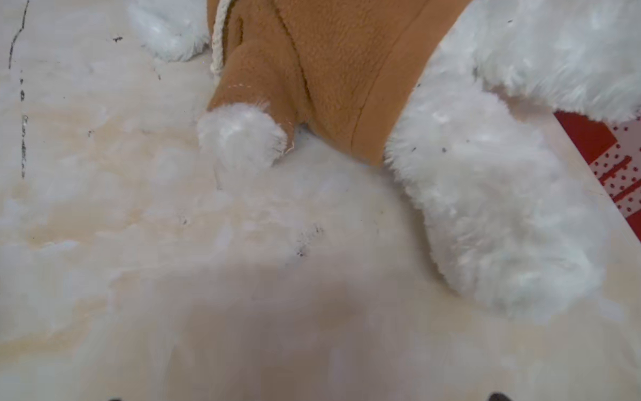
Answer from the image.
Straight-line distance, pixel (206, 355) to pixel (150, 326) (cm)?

2.9 cm

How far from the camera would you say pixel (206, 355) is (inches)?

6.1 in

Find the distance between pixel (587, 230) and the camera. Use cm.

14.8 cm

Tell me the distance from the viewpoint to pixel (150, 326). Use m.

0.157 m

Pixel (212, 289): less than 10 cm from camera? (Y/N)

N

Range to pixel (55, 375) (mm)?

139 mm

